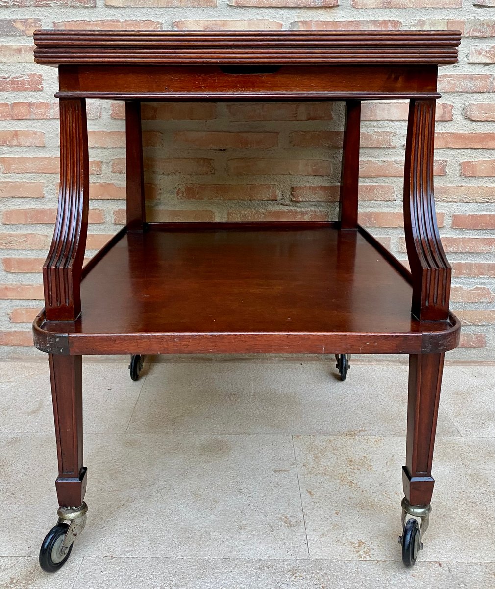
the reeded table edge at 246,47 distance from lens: 1.02 meters.
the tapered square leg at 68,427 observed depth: 1.13 meters.
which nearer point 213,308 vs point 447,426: Point 213,308.
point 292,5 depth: 1.52 meters.
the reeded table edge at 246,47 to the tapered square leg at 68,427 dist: 0.48 meters.
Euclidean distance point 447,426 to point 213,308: 0.52 meters.
